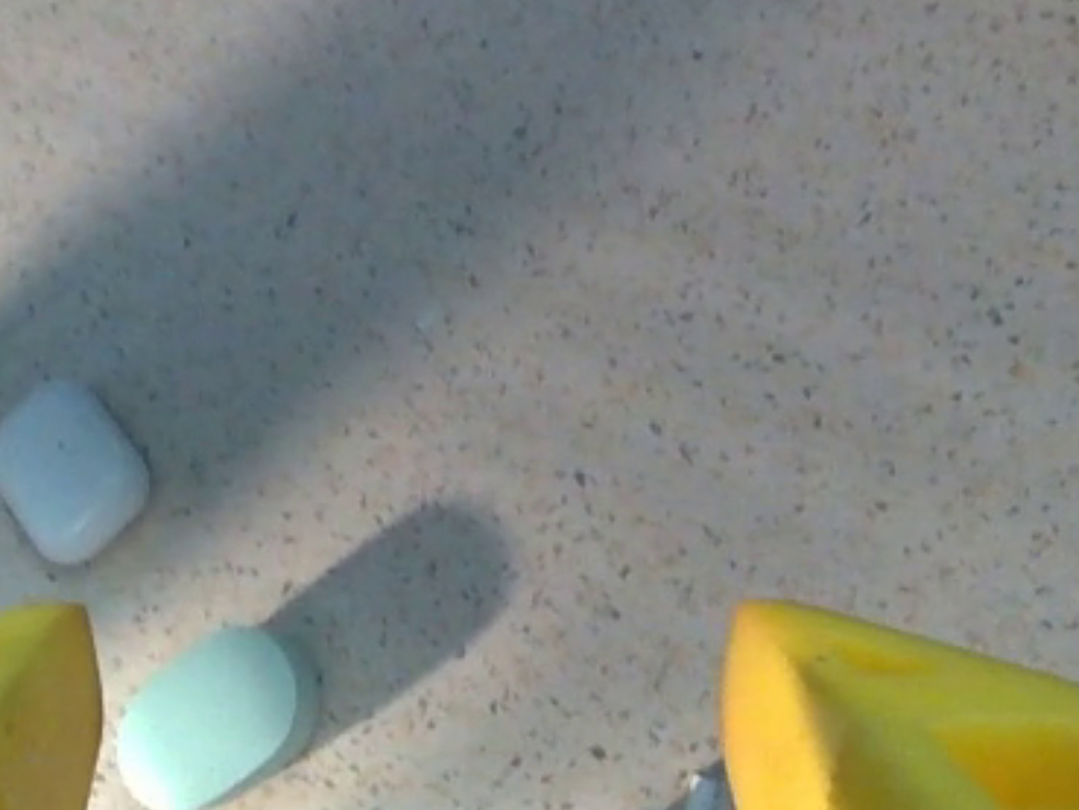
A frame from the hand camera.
Prompt: If you pull the mint case located at (206, 717) toward the centre of the photo, on which side of it are you, right or left?
A. right
B. left
Response: A. right

Prompt: Ignoring the half of the frame that the pale case located at (68, 466) is missing from, which half remains to look at, right or left?
A. left
B. right
Response: A. left

